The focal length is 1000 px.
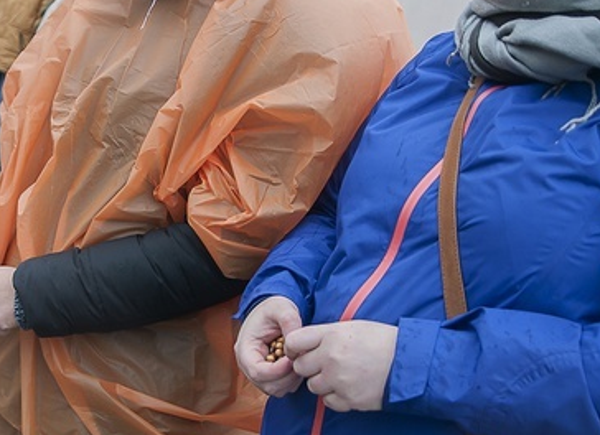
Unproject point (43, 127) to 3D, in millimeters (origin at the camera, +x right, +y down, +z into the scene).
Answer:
(-526, -184, 2015)

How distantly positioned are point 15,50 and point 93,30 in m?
6.59

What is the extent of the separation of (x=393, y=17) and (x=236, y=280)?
2.03ft

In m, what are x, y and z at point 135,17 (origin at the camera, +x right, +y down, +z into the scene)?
(-0.33, -0.40, 1.99)

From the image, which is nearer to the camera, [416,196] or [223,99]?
[416,196]

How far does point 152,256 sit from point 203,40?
414 mm

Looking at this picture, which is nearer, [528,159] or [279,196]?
[528,159]

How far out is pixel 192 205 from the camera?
1.83 meters

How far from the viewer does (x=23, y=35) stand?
8.16 m

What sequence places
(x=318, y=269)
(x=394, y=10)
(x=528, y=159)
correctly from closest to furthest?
1. (x=528, y=159)
2. (x=318, y=269)
3. (x=394, y=10)

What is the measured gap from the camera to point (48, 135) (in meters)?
2.02

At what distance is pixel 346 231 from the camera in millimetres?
1622

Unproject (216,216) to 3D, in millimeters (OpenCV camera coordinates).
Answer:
(-152, -2, 1811)

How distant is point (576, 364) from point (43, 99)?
119 centimetres

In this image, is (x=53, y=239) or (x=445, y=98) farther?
(x=53, y=239)

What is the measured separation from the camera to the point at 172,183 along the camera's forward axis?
1.85 metres

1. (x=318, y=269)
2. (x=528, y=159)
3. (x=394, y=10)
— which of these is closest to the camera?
(x=528, y=159)

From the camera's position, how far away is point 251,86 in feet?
5.99

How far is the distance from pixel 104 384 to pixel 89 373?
0.13 ft

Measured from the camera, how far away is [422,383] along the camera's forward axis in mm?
1360

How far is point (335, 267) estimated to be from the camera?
1.64 metres

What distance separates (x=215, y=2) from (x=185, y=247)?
481mm

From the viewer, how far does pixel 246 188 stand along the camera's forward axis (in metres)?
1.80
